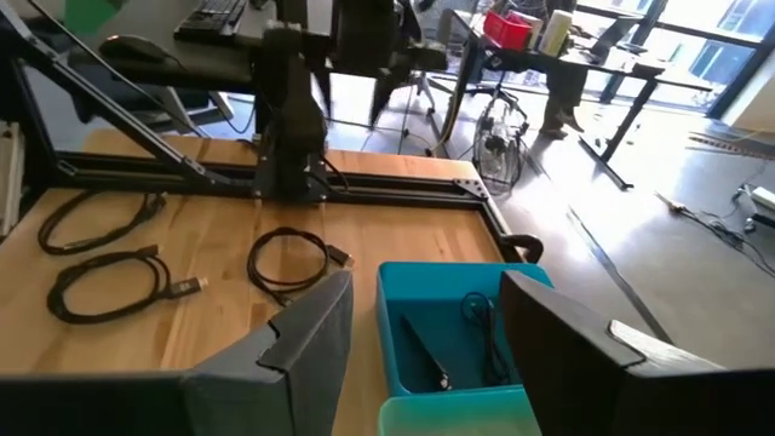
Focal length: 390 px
Distance from the claw tips to the blue bin seen at column 465, row 372 is estimated at forty-four centimetres.
